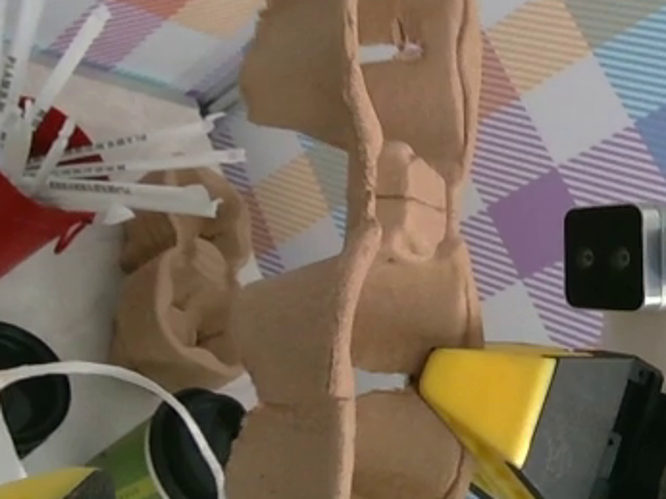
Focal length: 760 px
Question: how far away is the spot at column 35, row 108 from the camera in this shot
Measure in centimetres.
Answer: 53.1

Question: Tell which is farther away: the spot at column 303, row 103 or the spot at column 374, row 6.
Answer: spot at column 374, row 6

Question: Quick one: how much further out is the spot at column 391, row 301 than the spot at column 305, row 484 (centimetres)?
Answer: 5.5

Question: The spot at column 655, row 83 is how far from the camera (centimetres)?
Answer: 72.7

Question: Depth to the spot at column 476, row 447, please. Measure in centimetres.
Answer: 23.4

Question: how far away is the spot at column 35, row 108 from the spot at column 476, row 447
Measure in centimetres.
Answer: 41.9

